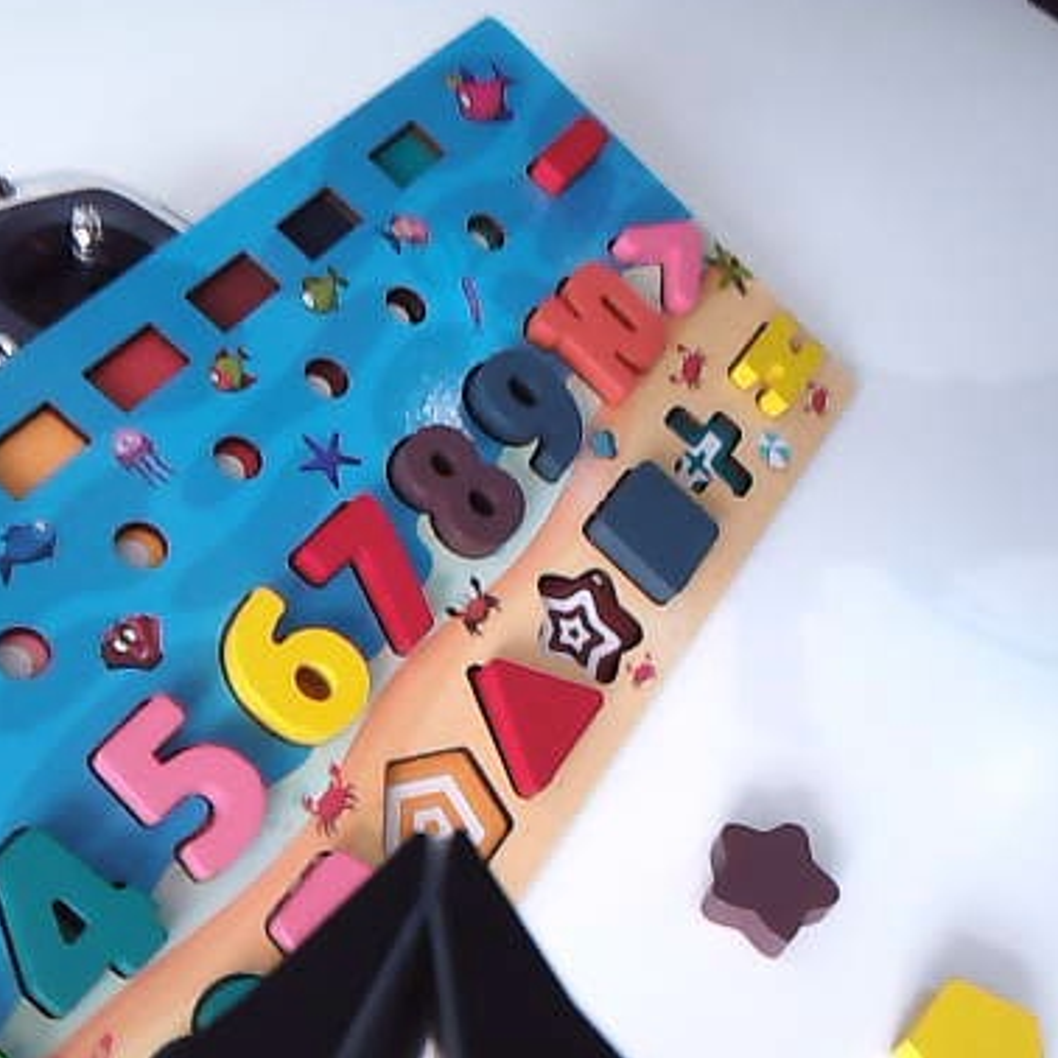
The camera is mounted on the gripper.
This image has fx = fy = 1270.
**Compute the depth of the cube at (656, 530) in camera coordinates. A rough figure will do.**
0.36 m

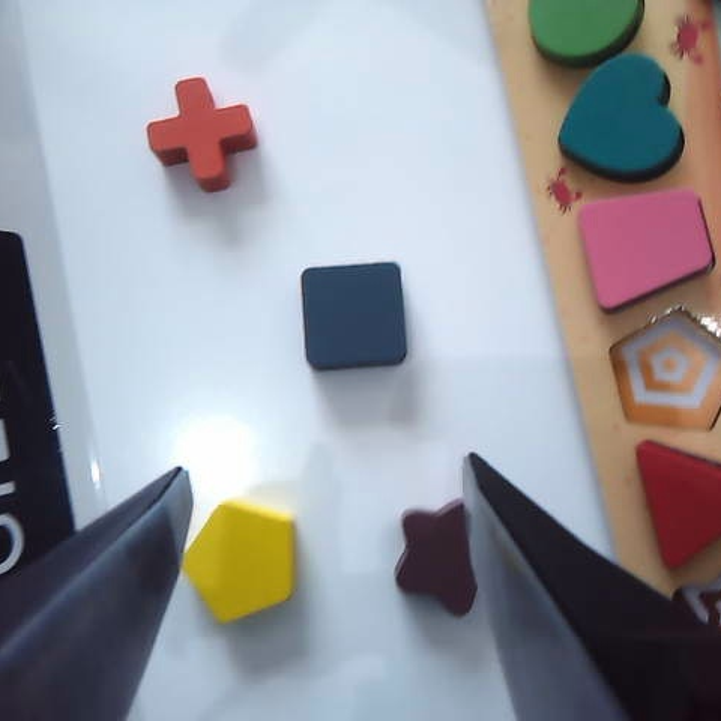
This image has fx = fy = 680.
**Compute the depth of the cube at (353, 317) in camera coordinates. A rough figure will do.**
0.23 m

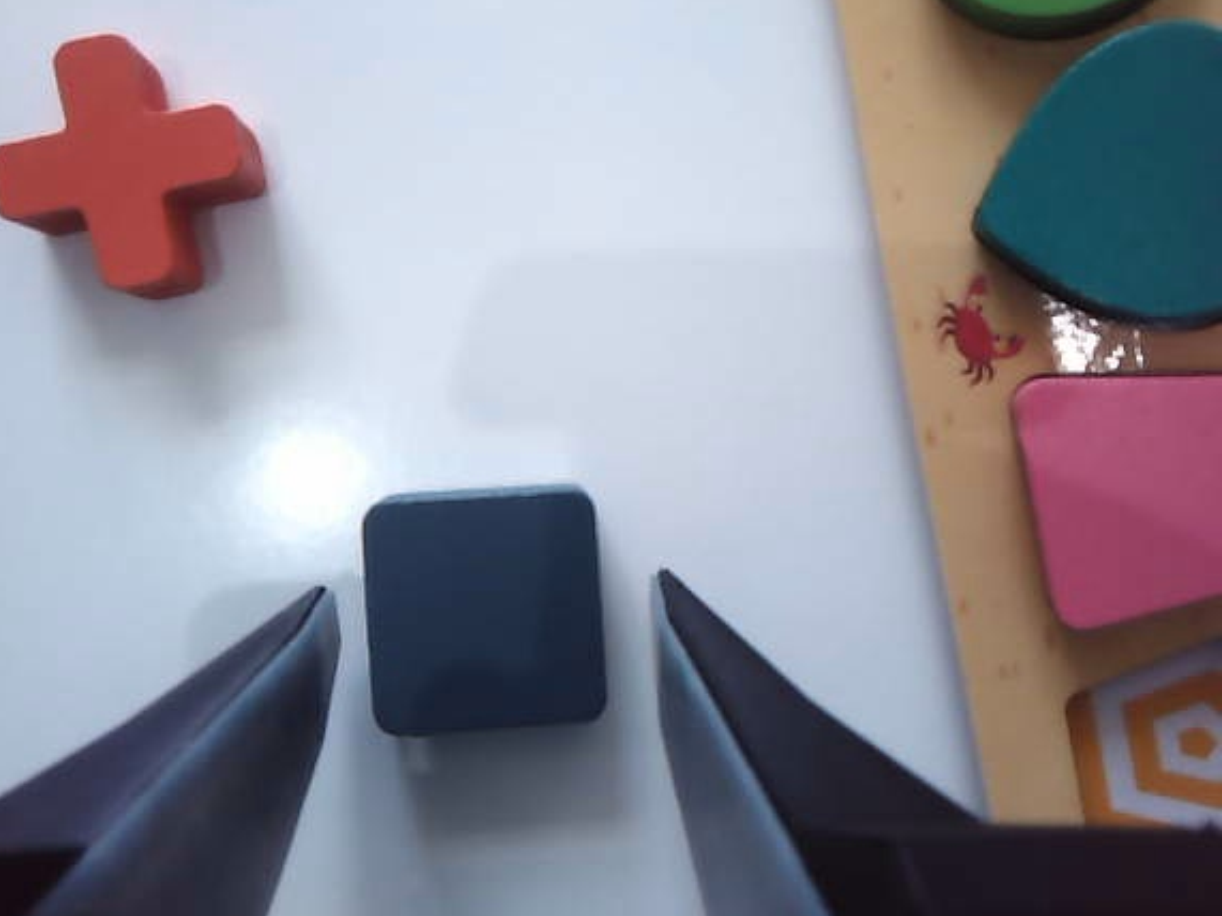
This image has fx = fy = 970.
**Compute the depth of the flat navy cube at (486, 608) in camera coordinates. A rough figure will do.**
0.14 m

